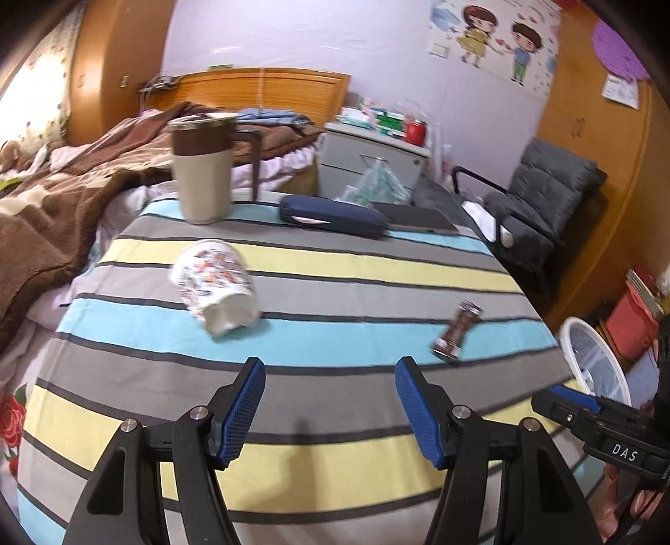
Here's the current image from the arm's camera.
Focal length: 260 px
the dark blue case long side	143 mm
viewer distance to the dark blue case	320 mm
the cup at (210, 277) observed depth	175 mm
